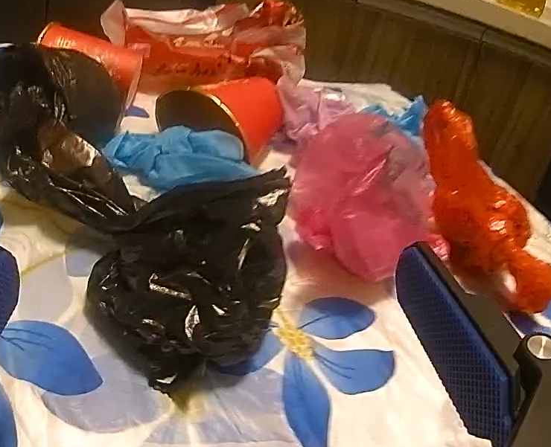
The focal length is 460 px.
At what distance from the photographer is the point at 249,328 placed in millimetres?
185

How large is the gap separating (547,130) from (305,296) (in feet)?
3.190

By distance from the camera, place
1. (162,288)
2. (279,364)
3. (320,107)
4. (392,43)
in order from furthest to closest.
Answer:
(392,43), (320,107), (279,364), (162,288)

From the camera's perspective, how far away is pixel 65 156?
0.227m

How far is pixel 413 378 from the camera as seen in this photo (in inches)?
8.97

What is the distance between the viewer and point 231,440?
171 millimetres

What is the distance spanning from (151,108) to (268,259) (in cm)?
25.6

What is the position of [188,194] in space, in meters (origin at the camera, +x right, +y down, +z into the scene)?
(-0.036, -0.012, 0.188)

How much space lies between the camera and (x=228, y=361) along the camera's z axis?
18.3cm

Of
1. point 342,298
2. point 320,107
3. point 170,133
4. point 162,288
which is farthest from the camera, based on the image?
point 320,107

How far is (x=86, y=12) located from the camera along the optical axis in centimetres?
90.7

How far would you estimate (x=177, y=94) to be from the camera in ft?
1.017

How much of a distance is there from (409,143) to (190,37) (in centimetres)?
27.9

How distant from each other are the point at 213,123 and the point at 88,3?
82.0 cm

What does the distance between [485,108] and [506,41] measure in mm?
163

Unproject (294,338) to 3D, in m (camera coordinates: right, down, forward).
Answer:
(0.011, 0.059, 0.230)

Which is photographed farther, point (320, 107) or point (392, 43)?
point (392, 43)

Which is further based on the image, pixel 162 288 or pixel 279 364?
pixel 279 364

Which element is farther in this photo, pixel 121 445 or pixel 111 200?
pixel 111 200

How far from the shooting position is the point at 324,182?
0.868 feet

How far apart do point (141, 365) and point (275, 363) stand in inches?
2.47

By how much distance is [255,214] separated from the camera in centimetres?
18.0

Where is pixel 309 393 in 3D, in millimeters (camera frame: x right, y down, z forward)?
(18, 80, 205)
